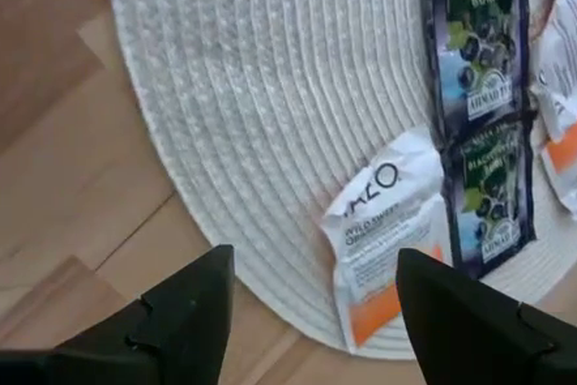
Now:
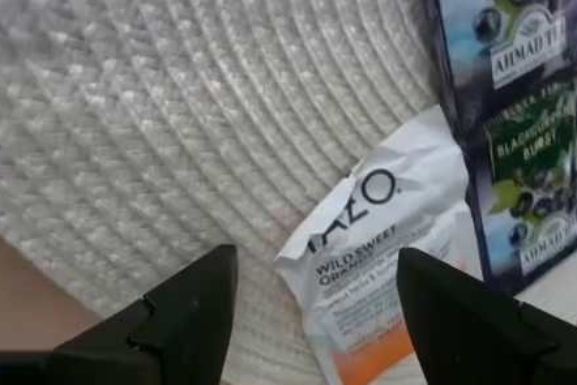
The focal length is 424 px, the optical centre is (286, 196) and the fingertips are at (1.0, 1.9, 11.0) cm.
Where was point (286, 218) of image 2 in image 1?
[332, 190]
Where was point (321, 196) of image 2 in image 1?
[352, 177]
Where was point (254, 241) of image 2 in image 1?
[311, 204]
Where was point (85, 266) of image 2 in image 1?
[208, 203]
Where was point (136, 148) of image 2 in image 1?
[253, 124]
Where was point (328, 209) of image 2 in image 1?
[356, 187]
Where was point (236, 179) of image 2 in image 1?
[307, 157]
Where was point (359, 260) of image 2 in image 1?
[373, 227]
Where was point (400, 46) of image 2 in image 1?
[410, 83]
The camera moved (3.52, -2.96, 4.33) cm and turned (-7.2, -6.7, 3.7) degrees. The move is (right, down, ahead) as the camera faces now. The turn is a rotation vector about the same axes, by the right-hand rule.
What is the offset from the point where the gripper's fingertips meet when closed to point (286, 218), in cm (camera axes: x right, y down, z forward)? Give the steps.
In image 1: (332, 190)
Lens distortion: small
Without the rotation = (332, 190) rotated by (7.2, 6.7, -3.7) degrees = (382, 131)
Parallax in x = 382 − 286 = 96 px
Pixels from centre = 382 − 286 = 96 px
Depth = (focal length × move right − pixels from centre × move ahead) ÷ parallax = (424 × 3.52 − 96 × 4.33) ÷ 96 = (1492.48 − 415.68) ÷ 96 = 1076.8 ÷ 96 = 11.2 cm
Right of the camera = (x − centre x) × depth ÷ focal length = (286 − 286) × 11.2 ÷ 424 = 0.0 cm
Down from the camera = (y − centre y) × depth ÷ focal length = (218 − 196) × 11.2 ÷ 424 = 0.6 cm
From the fingertips = (right, down, depth) − fingertips = (0.0, 0.6, 11.2) − (1.0, 1.9, 11.0) = (-1.0, -1.3, 0.2) cm
Would the fingertips close on that exact spot? maybe
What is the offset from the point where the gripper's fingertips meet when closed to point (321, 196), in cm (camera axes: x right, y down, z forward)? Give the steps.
In image 1: (352, 177)
Lens distortion: small
Without the rotation = (352, 177) rotated by (7.2, 6.7, -3.7) degrees = (402, 116)
Parallax in x = 402 − 321 = 81 px
Pixels from centre = 402 − 286 = 116 px
Depth = (focal length × move right − pixels from centre × move ahead) ÷ parallax = (424 × 3.52 − 116 × 4.33) ÷ 81 = (1492.48 − 502.28) ÷ 81 = 990.2 ÷ 81 = 12.2 cm
Right of the camera = (x − centre x) × depth ÷ focal length = (321 − 286) × 12.2 ÷ 424 = 1.0 cm
Down from the camera = (y − centre y) × depth ÷ focal length = (196 − 196) × 12.2 ÷ 424 = 0.0 cm
From the fingertips = (right, down, depth) − fingertips = (1.0, 0.0, 12.2) − (1.0, 1.9, 11.0) = (0.0, -1.9, 1.2) cm
Would the fingertips close on that exact spot? no
